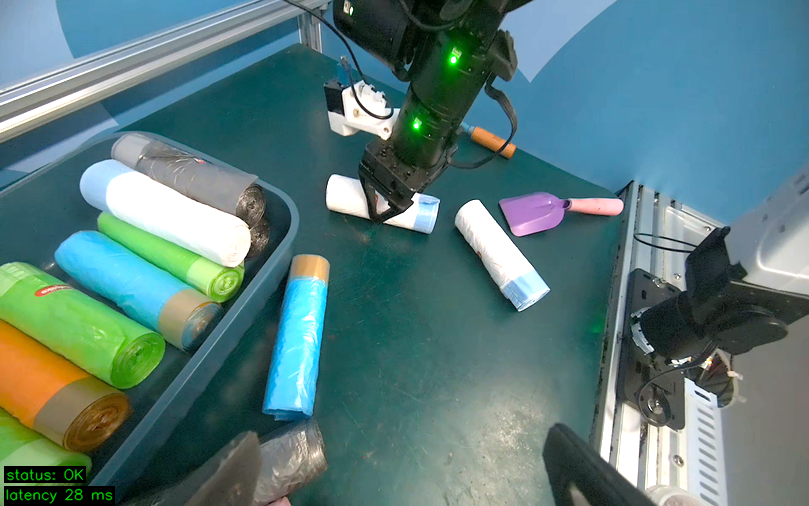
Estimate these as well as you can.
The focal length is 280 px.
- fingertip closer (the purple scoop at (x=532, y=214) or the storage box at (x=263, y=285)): storage box
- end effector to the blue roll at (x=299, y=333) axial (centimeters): 14.5
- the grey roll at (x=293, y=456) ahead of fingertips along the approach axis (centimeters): 6.9
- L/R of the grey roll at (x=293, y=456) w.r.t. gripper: left
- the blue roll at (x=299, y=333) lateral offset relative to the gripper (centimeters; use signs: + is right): -9.0
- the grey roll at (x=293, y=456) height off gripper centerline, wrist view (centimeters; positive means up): -12.1
